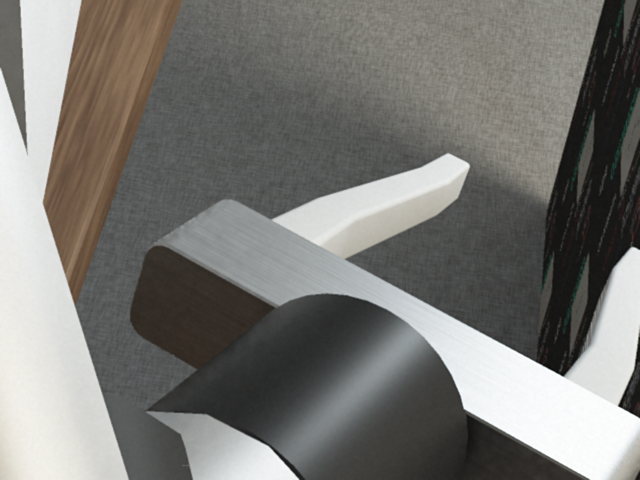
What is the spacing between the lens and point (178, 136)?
172.9 cm

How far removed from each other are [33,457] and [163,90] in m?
1.52

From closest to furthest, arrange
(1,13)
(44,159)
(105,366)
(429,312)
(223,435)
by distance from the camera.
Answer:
1. (223,435)
2. (429,312)
3. (1,13)
4. (44,159)
5. (105,366)

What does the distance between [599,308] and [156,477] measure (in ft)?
0.73

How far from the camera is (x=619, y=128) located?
4.108 feet

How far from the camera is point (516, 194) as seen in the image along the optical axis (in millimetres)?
1715

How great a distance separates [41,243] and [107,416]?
3.5cm

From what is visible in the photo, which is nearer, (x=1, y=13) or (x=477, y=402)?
(x=477, y=402)

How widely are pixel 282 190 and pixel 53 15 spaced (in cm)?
99.1

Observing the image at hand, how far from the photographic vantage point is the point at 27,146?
0.64m

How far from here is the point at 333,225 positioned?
47.8 cm

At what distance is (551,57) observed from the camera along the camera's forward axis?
6.197 ft

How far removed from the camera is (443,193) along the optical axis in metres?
0.53

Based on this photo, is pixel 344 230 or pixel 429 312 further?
pixel 344 230

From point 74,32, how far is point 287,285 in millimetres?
397

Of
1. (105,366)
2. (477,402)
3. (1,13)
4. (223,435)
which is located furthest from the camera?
(105,366)

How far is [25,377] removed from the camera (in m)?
0.28

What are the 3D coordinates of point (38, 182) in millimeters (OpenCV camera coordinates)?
(-122, -25, 689)

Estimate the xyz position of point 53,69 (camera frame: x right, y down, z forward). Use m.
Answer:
(-0.119, -0.076, 0.714)

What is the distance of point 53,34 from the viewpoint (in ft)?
2.31

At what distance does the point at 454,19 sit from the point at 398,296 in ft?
4.97

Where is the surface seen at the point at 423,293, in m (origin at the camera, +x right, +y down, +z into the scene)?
(0.104, 0.054, 1.600)
